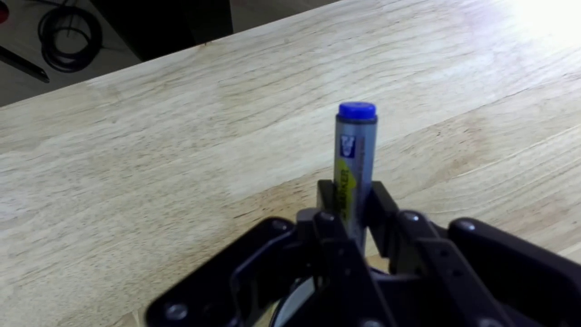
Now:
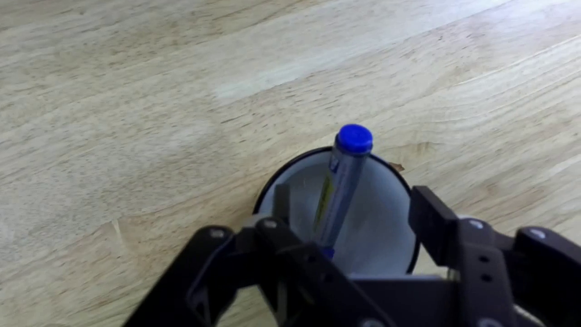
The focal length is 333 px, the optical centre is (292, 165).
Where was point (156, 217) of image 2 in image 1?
hidden
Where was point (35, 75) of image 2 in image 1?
[71, 178]
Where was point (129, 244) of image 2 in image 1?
out of view
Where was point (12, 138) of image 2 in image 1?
[48, 235]
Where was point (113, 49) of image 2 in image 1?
[139, 153]
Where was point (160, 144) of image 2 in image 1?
[178, 239]
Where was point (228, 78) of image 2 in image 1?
[241, 176]
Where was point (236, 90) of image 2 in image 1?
[248, 187]
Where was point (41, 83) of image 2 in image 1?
[76, 185]
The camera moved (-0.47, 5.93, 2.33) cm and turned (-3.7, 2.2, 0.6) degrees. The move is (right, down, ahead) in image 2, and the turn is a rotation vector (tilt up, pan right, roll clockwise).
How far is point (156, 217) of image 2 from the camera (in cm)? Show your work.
Match in image 1: hidden, so can't triangulate
Depth: about 24.8 cm
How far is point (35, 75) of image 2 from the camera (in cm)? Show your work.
Match in image 1: (71, 178)
Lens distortion: small
Without the rotation = (71, 178) rotated by (3.7, -2.2, -0.6) degrees = (52, 159)
Parallax in y = 159 - 75 = 84 px
Pixels from centre = 159 - 165 = -6 px
Depth = (focal length * move down - pixels from centre * move ahead) / parallax = (333 * 5.93 - (-6) * 2.33) / 84 = (1974.69 - (-13.98)) / 84 = 1988.67 / 84 = 23.7 cm
